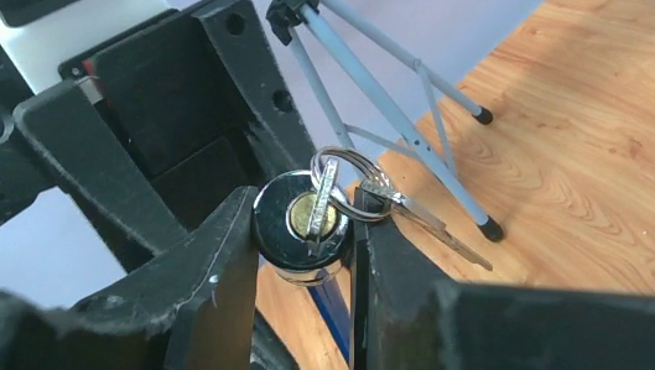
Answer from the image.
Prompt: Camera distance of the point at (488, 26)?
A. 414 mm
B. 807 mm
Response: B

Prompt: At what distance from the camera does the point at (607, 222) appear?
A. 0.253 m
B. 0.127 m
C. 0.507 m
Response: C

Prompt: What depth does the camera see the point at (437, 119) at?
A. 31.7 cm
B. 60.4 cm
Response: B

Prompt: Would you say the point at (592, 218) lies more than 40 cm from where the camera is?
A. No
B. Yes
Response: B

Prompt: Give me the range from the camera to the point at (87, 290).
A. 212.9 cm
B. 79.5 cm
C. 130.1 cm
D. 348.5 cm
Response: B

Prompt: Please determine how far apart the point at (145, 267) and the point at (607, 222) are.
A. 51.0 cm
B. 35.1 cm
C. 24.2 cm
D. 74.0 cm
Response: A

